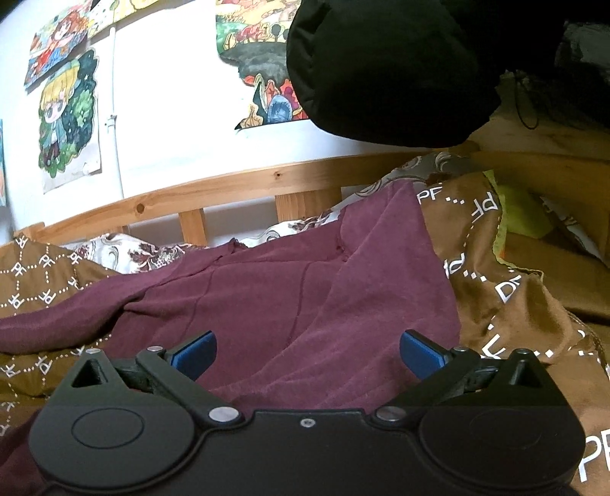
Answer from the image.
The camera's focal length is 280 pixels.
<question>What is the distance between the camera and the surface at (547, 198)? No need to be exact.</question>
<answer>26 cm from the camera.</answer>
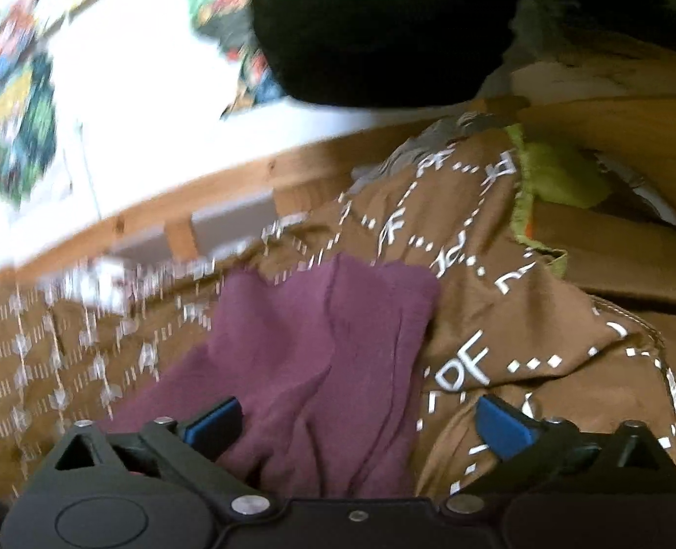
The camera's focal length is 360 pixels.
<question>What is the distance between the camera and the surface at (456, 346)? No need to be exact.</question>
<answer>18 cm from the camera.</answer>
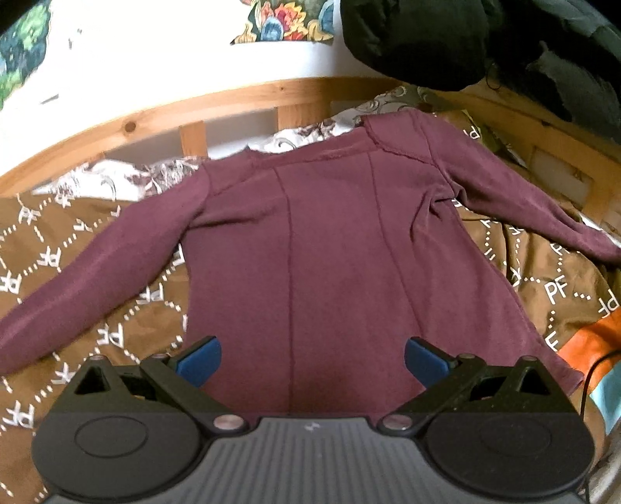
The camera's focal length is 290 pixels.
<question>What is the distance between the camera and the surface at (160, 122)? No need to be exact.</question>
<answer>41 cm from the camera.</answer>
